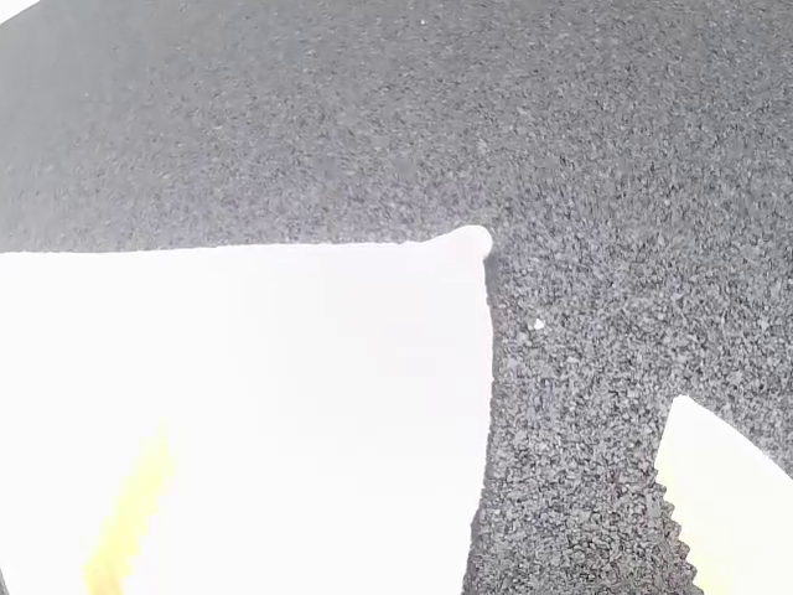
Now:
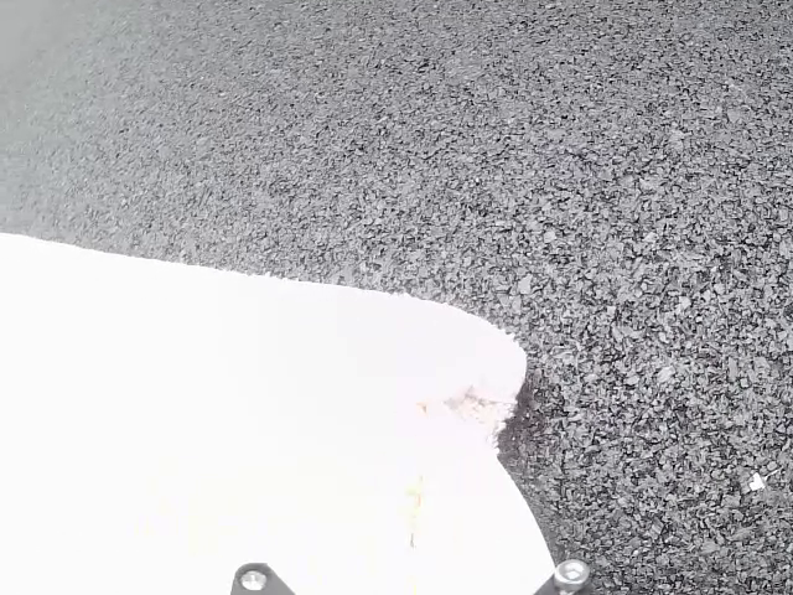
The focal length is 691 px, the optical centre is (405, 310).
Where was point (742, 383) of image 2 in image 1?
[523, 272]
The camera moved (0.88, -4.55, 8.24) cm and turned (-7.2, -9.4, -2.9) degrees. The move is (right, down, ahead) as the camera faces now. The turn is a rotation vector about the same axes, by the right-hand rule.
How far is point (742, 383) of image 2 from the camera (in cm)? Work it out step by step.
Same point in image 1: (523, 272)
Lens distortion: too large to triangulate
Depth ≈ 10.5 cm
